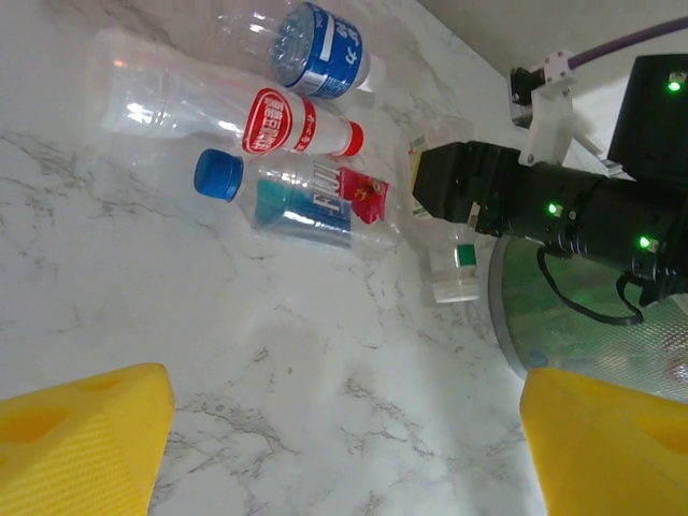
Question: Width across the blue-capped bottle at pixel column 306, row 202, please.
A) 95 mm B) 151 mm C) 60 mm
Answer: C

Question: Measure how far the blue-labelled bottle at pixel column 319, row 48 and the red-labelled bottle at pixel column 274, row 118 are from each other.
A) 33 mm B) 72 mm
Answer: B

